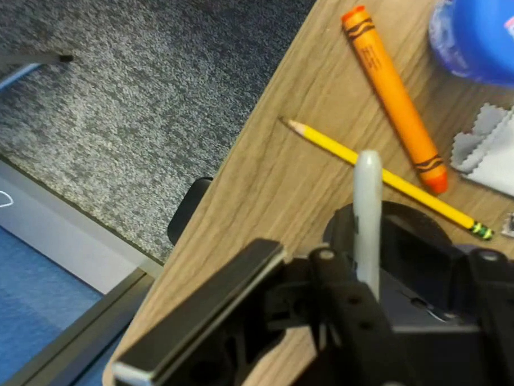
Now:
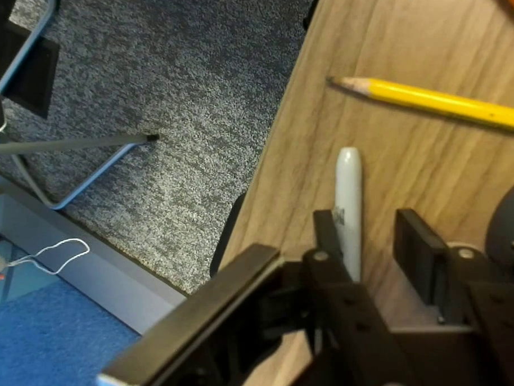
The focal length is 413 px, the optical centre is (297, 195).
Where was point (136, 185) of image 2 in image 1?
[44, 106]
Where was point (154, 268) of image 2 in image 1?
[62, 193]
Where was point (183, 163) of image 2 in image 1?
[99, 90]
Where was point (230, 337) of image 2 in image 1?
on the gripper
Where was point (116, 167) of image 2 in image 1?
[21, 83]
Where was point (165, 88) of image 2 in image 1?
[82, 6]
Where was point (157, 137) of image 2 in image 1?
[70, 58]
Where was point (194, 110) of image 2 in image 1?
[114, 37]
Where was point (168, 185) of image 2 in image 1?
[81, 111]
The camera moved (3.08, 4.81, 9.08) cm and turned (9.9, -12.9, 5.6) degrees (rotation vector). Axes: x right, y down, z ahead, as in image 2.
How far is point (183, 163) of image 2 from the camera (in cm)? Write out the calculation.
Match in image 1: (99, 90)
Lens distortion: small
With the camera's turn undone = (99, 90) rotated by (-9.9, 12.9, -5.6) degrees = (202, 182)
Disparity in x = 202 - 183 = 19 px
Pixels from centre = 202 - 297 = -95 px
Depth = (focal length · move right - pixels from centre · move ahead) / disparity = (413 · 3.08 - (-95) · 9.08) / 19 = (1272.04 - (-862.6)) / 19 = 2134.64 / 19 = 112.3 cm
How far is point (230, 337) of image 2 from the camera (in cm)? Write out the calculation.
Match in image 1: it moves with the camera, so can't triangulate
Depth by eye ≈ 10.1 cm
